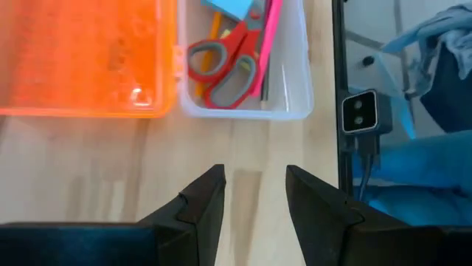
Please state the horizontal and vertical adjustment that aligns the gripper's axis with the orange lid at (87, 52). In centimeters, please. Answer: 13.6 cm to the left, 5.3 cm up.
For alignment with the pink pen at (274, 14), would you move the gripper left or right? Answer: Right.
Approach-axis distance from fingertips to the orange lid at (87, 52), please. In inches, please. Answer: Roughly 4.4 in.
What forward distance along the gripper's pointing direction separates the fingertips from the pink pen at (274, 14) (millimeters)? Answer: Roughly 166 mm.
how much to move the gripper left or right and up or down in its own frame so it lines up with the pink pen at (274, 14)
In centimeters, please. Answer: 2.6 cm to the right, 8.8 cm up.
